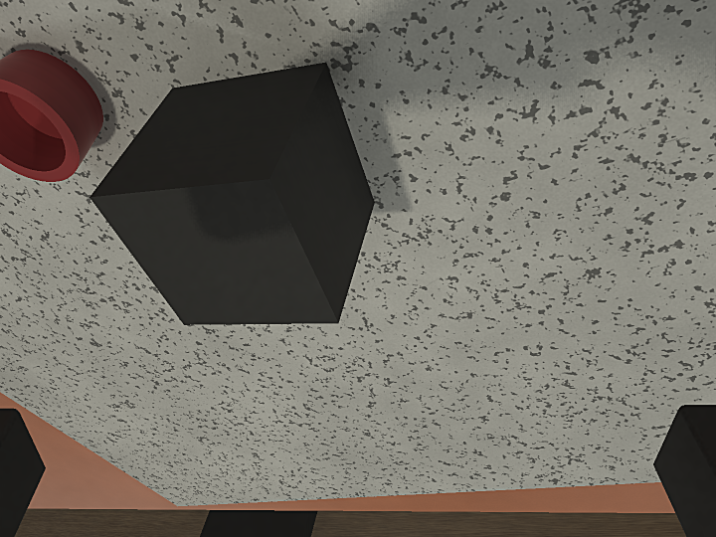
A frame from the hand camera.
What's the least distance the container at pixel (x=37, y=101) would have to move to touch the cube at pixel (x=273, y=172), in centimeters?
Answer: 2
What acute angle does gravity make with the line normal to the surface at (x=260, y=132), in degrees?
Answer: 90
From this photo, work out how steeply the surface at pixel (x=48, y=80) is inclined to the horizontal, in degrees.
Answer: 84
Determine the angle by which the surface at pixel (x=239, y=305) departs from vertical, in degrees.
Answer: 90
